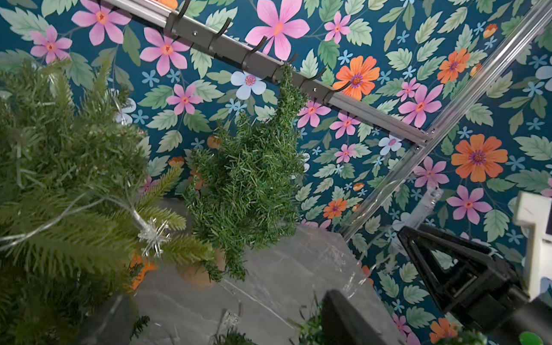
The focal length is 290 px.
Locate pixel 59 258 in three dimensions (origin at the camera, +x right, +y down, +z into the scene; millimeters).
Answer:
(-109, 41, 134)

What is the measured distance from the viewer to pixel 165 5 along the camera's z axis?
458 mm

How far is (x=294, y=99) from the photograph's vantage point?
43.6 centimetres

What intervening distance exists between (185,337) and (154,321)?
0.060m

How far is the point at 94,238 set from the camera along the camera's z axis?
13.7cm

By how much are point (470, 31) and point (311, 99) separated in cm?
39.9

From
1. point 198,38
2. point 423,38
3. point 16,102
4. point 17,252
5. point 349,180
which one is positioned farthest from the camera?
point 349,180

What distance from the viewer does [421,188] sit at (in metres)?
0.940

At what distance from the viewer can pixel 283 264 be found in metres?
0.795

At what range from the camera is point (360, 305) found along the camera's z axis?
0.859 meters

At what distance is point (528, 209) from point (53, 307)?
1.375ft

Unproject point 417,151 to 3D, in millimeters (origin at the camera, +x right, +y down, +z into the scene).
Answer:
(415, -65, 940)

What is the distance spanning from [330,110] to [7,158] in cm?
68.5

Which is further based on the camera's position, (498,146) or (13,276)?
(498,146)

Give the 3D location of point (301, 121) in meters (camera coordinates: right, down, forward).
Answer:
(0.058, -0.126, 0.750)

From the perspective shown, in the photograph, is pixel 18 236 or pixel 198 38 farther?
pixel 198 38

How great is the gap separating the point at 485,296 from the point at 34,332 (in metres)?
0.379

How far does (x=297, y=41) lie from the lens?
0.600 m

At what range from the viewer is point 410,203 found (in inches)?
37.83

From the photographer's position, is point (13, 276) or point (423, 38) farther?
point (423, 38)

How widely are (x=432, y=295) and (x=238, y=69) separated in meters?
0.484

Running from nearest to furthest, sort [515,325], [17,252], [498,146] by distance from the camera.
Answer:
[17,252] < [515,325] < [498,146]

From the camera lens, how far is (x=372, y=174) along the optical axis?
0.980 m
